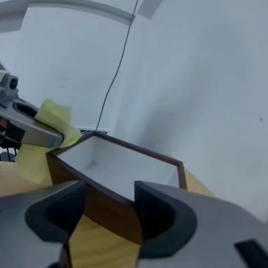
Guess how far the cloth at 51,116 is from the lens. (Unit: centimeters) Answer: 10.5 cm
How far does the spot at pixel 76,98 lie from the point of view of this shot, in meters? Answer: 0.538 m
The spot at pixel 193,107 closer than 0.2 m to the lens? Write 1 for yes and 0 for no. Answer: 0
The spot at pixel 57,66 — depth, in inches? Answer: 15.9 in
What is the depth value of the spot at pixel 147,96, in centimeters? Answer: 55.4 cm
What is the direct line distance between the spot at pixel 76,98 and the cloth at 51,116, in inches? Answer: 21.0 in
